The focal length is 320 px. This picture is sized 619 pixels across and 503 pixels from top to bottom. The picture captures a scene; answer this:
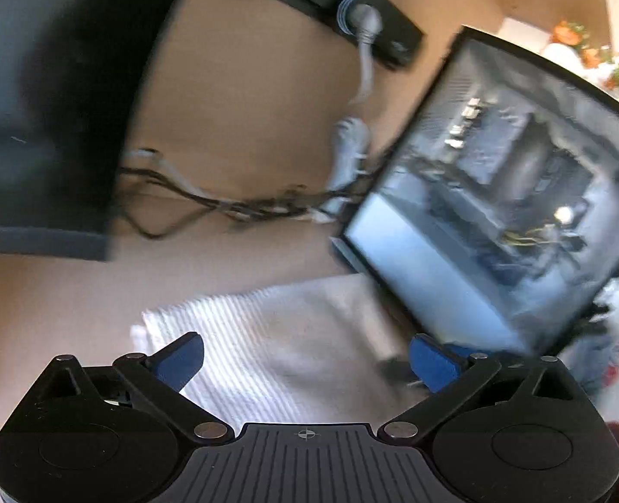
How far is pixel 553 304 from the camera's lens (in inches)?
10.56

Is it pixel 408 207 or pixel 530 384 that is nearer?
pixel 530 384

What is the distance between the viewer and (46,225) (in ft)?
0.409

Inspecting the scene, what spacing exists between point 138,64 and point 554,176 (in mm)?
389

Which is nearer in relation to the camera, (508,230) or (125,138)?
(125,138)

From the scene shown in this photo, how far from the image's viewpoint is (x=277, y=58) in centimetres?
33.3

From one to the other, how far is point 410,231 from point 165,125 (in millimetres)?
333

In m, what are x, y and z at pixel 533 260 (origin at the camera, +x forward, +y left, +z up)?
(0.294, -0.248, -0.009)

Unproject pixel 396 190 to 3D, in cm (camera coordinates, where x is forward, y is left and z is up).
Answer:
(43.6, -12.2, 8.6)

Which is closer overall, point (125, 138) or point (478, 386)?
point (478, 386)

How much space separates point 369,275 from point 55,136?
40.7cm

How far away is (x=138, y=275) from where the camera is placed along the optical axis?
10.59 inches

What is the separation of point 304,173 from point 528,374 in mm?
444

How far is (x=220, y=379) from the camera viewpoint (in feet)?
0.544

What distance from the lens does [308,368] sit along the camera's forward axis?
19.2 cm

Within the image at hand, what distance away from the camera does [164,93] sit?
0.294 metres

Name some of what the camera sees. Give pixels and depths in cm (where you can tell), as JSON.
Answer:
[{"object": "white ribbed cloth", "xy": [278, 345], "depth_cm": 19.3}, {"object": "tan counter", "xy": [45, 310], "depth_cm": 18.3}, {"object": "glass-sided computer case", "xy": [503, 206]}]

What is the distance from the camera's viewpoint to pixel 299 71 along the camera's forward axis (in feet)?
1.181
